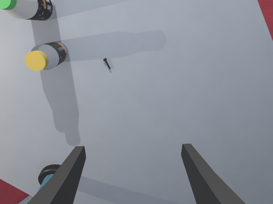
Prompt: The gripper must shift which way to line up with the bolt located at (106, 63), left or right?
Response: I'd say left.

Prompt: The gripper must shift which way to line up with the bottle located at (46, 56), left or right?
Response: I'd say left.

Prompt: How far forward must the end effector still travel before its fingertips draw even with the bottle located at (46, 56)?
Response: 0.182 m in the pointing direction.

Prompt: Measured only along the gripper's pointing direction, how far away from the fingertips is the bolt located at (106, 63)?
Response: About 0.277 m.

